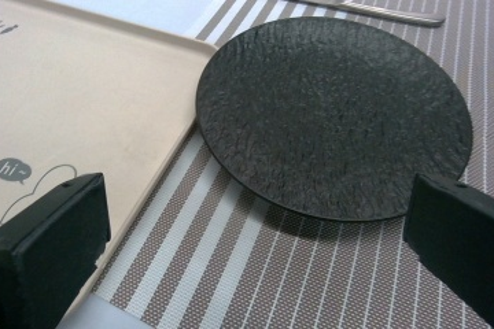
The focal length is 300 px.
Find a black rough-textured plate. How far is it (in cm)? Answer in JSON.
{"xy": [334, 115], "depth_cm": 24.2}
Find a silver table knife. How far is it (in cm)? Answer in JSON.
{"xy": [432, 19], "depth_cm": 31.2}
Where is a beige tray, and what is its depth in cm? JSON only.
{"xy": [66, 84], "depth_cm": 28.1}
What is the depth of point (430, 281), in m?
0.185
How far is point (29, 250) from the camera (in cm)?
5.7
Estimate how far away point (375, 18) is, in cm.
32.4
